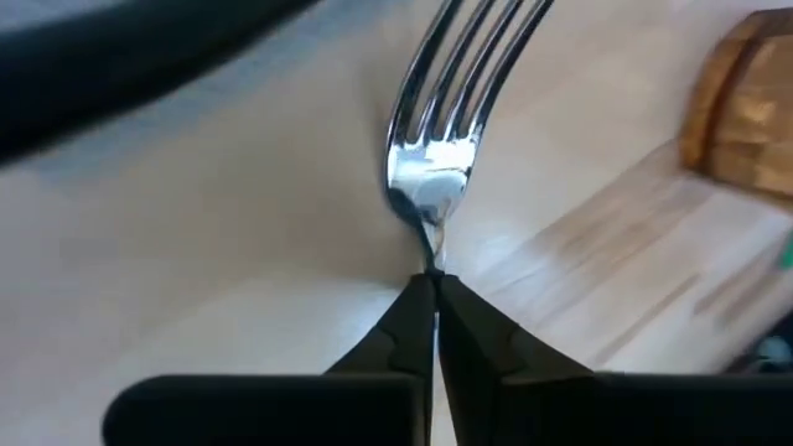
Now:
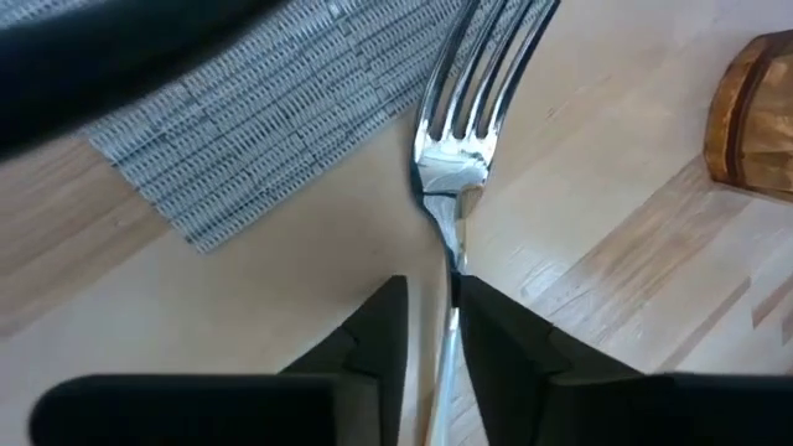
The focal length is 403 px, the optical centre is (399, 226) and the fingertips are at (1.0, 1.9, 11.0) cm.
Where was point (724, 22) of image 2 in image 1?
out of view
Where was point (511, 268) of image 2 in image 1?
[460, 237]
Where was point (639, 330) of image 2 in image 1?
[586, 315]
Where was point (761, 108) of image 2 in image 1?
[742, 92]
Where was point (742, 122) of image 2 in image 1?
[724, 106]
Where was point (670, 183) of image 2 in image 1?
[639, 166]
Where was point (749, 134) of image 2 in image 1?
[727, 120]
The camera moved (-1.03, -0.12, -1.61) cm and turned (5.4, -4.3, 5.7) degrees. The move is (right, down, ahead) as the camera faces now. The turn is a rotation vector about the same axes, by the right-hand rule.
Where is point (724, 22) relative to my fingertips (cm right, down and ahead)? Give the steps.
Same point in image 1: out of view, so can't triangulate
Depth ≈ 14.7 cm
Right of the camera ≈ 12.0 cm
Down from the camera ≈ -7.5 cm
From the fingertips = (right, down, depth) - fingertips = (12.0, -7.5, 14.7) - (1.0, 1.9, 11.0) = (11.0, -9.4, 3.7) cm
Between the fingers? no
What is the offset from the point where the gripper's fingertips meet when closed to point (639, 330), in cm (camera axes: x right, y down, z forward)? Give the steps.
Same point in image 1: (586, 315)
Lens distortion: small
Without the rotation = (586, 315) rotated by (-5.4, 4.3, -5.7) degrees = (640, 338)
Parallax in y = 338 - 330 = 8 px, too small to triangulate
Depth ≈ 18.0 cm
Right of the camera ≈ 10.9 cm
Down from the camera ≈ 4.7 cm
From the fingertips = (right, down, depth) - fingertips = (10.9, 4.7, 18.0) - (1.0, 1.9, 11.0) = (9.9, 2.8, 7.0) cm
Between the fingers? no
